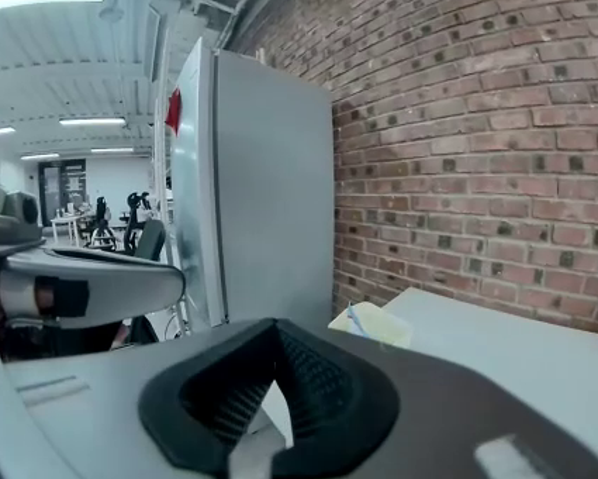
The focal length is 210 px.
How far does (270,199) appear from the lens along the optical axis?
25.18 inches

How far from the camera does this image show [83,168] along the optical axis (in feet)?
9.860

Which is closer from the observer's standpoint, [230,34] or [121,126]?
[230,34]

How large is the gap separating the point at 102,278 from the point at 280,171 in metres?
0.615

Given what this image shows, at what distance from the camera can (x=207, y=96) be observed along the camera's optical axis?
44.1cm

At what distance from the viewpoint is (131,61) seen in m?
1.609

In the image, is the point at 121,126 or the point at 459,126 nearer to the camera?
the point at 459,126

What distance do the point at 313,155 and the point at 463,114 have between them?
1.635 ft

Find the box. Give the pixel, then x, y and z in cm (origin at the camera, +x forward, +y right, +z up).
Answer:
(374,323), at (37.6, 13.9, -15.4)

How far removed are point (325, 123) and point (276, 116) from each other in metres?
0.235

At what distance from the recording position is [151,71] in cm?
163.8

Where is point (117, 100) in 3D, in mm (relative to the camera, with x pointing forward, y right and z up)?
(2379, -3045, 2295)

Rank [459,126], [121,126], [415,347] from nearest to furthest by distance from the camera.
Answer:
[415,347]
[459,126]
[121,126]

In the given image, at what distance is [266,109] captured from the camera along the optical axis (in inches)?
22.41

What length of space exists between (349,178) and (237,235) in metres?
0.517

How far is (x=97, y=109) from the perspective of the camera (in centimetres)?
243.2

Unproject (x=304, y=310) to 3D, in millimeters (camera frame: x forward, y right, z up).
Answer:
(834, 25, -281)

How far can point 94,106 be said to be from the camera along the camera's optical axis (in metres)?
2.318
